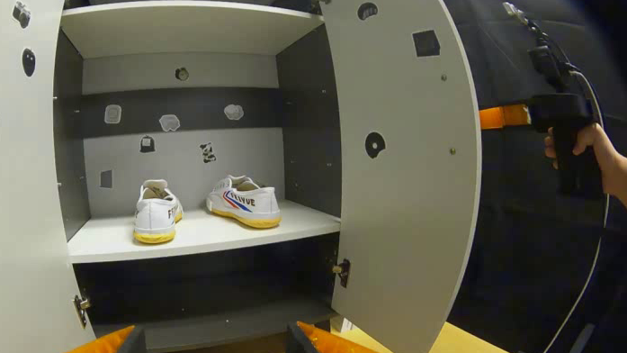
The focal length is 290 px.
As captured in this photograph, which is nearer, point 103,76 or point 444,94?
point 444,94

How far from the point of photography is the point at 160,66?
1.853ft

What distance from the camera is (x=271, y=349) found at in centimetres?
49.9

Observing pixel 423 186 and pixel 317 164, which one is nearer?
pixel 423 186

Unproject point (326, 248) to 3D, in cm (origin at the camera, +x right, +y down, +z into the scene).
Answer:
(3.0, 15.6, 54.4)

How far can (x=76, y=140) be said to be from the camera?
1.368ft

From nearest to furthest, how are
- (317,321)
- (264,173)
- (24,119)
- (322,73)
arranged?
(24,119)
(317,321)
(322,73)
(264,173)

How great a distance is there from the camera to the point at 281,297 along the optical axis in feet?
1.749

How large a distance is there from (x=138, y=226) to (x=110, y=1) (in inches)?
24.76

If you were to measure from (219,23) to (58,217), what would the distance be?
488 millimetres

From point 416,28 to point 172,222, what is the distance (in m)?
0.475

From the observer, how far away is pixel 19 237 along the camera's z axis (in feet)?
0.513

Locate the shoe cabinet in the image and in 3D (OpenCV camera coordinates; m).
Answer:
(192,30), at (-0.212, -0.344, 0.479)

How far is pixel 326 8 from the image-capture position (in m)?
0.463

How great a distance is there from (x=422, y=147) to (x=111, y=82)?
24.99 inches

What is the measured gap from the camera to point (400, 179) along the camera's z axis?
382 mm

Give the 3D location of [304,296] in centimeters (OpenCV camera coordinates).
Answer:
(-0.3, 27.3, 54.2)

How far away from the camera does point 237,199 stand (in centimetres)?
49.6
